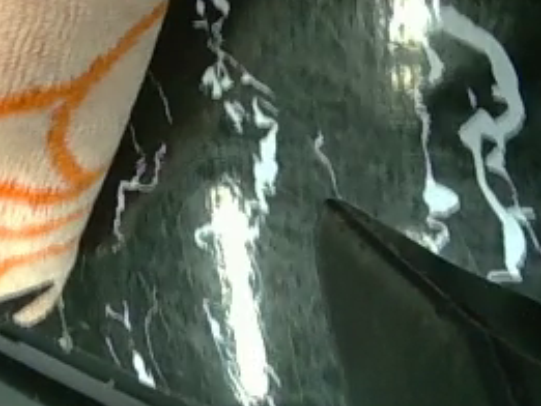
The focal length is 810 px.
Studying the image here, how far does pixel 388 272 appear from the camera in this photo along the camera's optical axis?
117 mm

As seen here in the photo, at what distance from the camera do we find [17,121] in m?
0.15

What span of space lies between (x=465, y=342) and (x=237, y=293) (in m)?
0.13

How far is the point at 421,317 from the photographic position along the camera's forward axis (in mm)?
105

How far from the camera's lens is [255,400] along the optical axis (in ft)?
0.80

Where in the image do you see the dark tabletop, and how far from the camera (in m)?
[390, 23], 0.154 m

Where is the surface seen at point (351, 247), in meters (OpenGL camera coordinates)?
(0.012, -0.007, -0.136)

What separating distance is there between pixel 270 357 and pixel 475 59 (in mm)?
110

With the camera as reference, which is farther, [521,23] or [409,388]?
[521,23]

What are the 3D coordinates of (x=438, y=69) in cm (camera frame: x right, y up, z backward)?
(3.0, 2.5, -15.5)

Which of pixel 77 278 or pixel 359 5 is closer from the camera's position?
pixel 359 5

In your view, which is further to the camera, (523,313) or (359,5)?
(359,5)

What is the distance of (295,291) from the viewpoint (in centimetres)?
20.9

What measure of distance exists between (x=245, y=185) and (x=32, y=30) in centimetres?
7.6

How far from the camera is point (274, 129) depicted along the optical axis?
18.3cm

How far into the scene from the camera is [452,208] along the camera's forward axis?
0.17 m

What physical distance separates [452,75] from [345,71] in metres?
0.02

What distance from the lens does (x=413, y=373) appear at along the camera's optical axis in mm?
109
